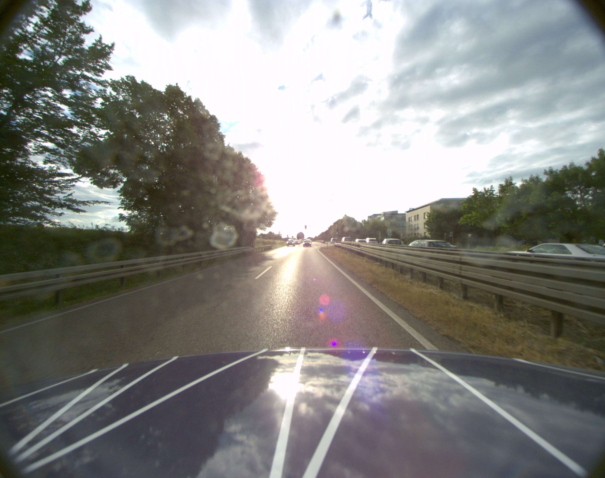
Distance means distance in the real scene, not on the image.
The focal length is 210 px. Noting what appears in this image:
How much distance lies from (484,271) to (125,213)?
58.1 feet

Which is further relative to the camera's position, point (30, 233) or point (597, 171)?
point (597, 171)

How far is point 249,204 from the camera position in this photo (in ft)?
86.3

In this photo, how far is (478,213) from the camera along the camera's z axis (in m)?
32.9

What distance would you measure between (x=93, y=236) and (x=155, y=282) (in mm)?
5646

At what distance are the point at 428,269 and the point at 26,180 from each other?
1587cm

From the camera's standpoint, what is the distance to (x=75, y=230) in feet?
37.0

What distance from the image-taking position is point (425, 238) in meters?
64.3

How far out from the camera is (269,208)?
3208 cm

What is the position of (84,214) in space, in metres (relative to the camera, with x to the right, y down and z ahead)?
(-11.18, -1.37, 10.82)

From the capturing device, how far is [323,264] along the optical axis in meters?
13.6

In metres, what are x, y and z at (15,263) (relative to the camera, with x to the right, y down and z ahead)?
(-10.72, 0.84, 7.92)

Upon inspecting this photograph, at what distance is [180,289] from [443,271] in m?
8.44

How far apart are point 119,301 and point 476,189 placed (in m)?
46.1

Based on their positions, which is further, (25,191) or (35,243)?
(35,243)

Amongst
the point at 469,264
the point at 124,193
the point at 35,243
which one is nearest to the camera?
the point at 469,264

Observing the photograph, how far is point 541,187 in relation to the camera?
21.9m

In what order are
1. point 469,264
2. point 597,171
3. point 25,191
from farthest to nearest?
point 597,171
point 25,191
point 469,264

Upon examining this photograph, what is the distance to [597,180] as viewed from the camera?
751 inches

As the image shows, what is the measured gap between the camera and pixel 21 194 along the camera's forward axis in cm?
818

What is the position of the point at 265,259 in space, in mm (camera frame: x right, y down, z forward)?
(-3156, 1547, 17718)

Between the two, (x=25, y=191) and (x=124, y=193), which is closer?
(x=25, y=191)

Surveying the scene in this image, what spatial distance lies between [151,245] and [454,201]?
86.8 metres
